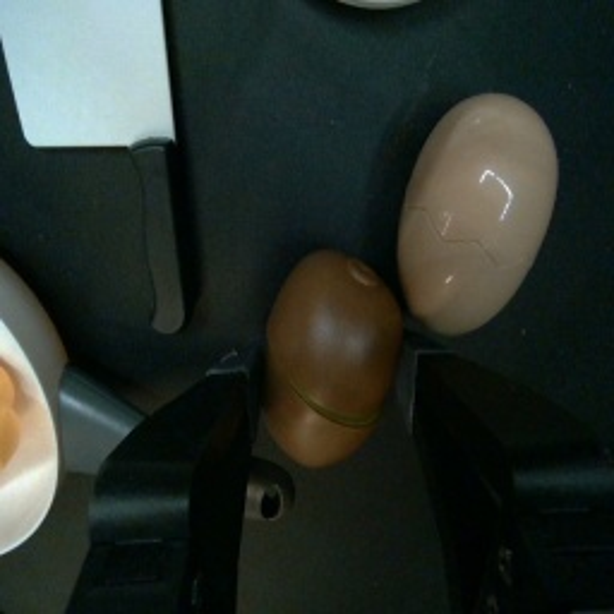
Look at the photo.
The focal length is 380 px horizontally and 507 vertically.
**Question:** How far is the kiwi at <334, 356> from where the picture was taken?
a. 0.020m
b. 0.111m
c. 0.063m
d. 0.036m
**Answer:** b

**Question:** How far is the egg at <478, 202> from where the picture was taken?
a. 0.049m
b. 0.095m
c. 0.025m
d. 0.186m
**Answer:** b

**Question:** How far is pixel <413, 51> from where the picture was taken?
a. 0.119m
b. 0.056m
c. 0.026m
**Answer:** a

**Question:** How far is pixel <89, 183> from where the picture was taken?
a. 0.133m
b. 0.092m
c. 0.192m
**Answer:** a

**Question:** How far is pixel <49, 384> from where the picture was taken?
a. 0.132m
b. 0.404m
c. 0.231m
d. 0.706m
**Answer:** a

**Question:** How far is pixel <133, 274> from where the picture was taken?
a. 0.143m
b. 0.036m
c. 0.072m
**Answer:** a

